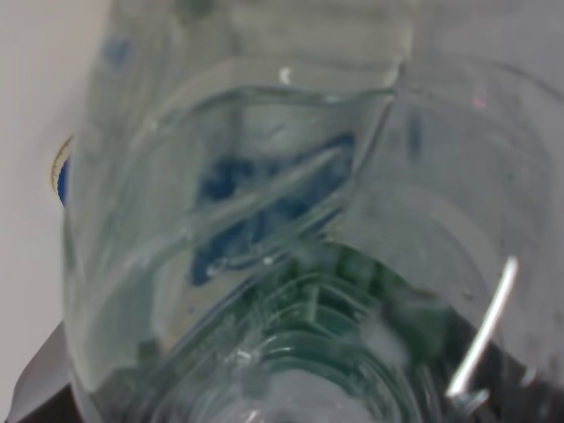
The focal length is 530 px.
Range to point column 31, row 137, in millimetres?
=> 218 mm
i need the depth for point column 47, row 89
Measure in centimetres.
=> 20.9 cm
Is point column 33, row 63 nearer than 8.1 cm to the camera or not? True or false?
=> false
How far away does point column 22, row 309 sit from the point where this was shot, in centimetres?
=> 28.2 cm
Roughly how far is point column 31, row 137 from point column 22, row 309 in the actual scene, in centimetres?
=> 11.0 cm
